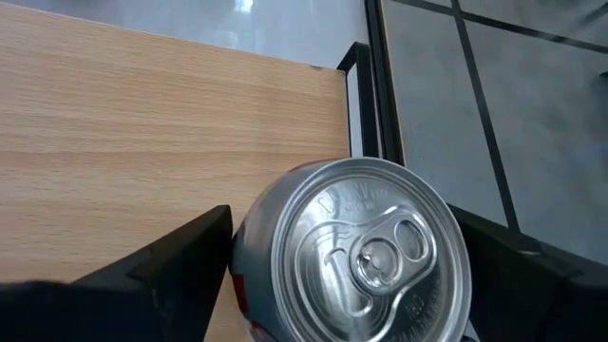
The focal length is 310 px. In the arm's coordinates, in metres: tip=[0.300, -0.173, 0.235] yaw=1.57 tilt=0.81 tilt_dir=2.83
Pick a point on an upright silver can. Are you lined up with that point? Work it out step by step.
Upright silver can: pixel (356, 252)
Where the gripper would land if lowered straight down: (332, 221)
Offset right in the image ≈ -0.006 m, after correcting for the viewing angle (in raw pixels, the point is right of the landing spot)
Offset up in the image ≈ -0.014 m
Image right, in the arm's axes = (cos(yaw), sin(yaw)) = (cos(1.57), sin(1.57)) = (0.001, 1.000)
Image up, in the arm's axes = (-sin(yaw), cos(yaw)) = (-1.000, 0.001)
Move = offset right * image right + offset up * image up = -0.006 * (0.001, 1.000) + (-0.014) * (-1.000, 0.001) = (0.014, -0.006) m
Goal = tip + move = (0.300, -0.173) + (0.014, -0.006) = (0.314, -0.179) m
Distance to move = sqrt(0.014^2 + (-0.006)^2) = 0.015 m
Lined up (within 0.02 m)? 0.015 < 0.02, so yes
